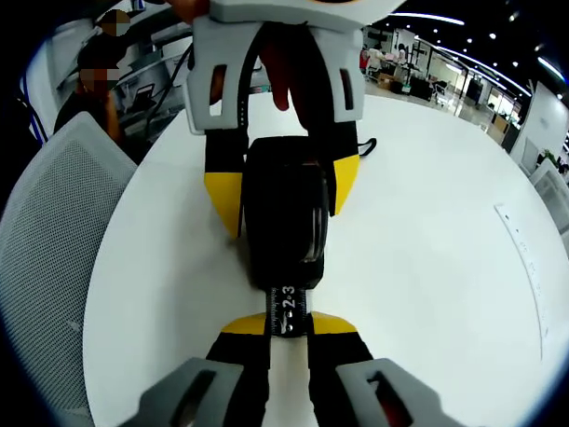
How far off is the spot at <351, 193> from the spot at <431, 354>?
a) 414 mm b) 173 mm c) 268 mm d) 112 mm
b) 173 mm

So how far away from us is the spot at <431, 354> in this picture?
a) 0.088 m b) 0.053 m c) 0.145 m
a) 0.088 m

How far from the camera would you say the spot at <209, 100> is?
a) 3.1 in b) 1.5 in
a) 3.1 in

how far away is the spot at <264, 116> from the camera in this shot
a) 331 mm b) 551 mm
a) 331 mm

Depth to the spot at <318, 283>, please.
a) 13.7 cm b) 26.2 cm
a) 13.7 cm

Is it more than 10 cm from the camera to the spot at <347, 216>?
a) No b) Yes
b) Yes

